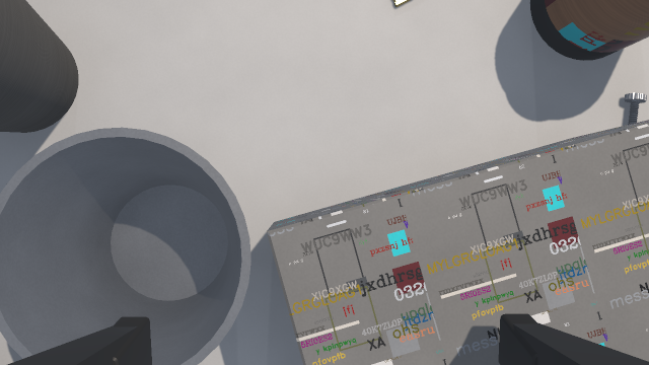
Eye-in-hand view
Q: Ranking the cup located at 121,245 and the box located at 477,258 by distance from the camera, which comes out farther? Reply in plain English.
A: In terms of distance to the camera, between the cup located at 121,245 and the box located at 477,258 the larger belongs to the cup.
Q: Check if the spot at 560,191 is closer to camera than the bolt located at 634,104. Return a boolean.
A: true
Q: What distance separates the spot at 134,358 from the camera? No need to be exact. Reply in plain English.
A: The distance between the lens and the spot at 134,358 is 0.14 m.
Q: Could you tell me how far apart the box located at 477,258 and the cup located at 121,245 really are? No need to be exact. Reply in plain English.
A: The distance of the box located at 477,258 from the cup located at 121,245 is about 0.16 m.
